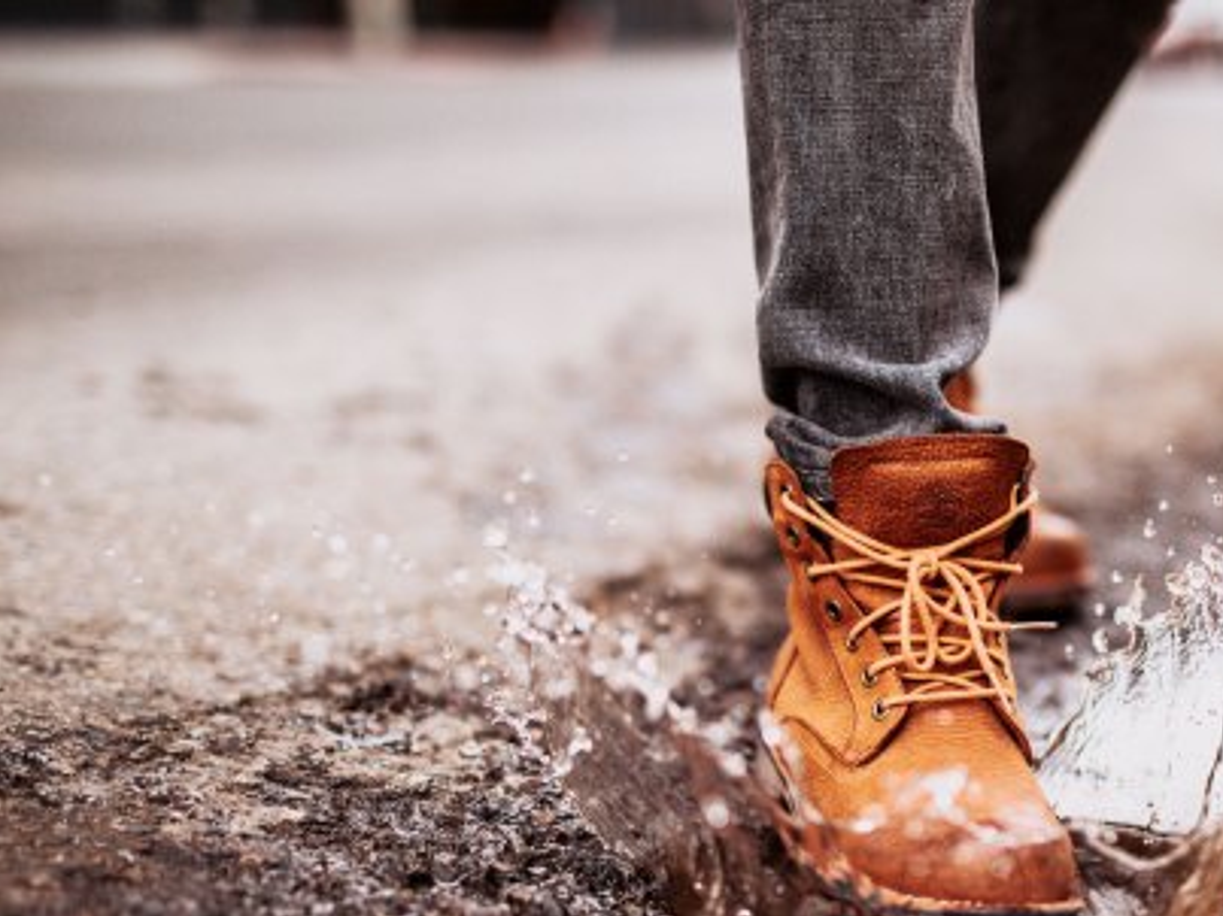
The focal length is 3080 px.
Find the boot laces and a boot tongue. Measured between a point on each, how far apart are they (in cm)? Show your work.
Boot laces: at (930, 608), depth ≈ 130.6 cm
Boot tongue: at (930, 486), depth ≈ 131.3 cm
Difference across the image ≈ 5.2 cm
Depth difference = 131.3 − 130.6 = 0.7 cm
Straight-line distance = √(difference across the image² + depth difference²) = √(5.2² + 0.7²) = 5.2 cm
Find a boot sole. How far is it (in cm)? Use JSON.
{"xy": [927, 908], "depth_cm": 121.4}
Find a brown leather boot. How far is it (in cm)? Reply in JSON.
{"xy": [911, 690], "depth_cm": 129.5}
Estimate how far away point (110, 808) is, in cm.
126.3
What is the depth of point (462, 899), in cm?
121.8
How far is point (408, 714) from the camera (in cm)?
143.1
